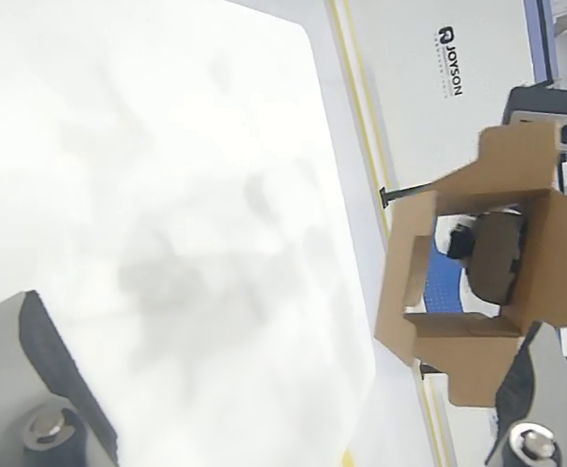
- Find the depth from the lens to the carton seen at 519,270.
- 0.24 meters
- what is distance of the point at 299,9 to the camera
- 2.43 meters
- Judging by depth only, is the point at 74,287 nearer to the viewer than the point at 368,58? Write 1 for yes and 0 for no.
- 1
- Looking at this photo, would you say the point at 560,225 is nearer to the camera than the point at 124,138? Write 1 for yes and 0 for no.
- 1
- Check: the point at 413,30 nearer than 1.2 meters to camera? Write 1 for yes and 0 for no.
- 0
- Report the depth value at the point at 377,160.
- 3.17 meters
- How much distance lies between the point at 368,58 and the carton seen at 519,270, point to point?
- 3.08 meters
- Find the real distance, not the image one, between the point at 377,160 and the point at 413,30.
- 0.82 meters
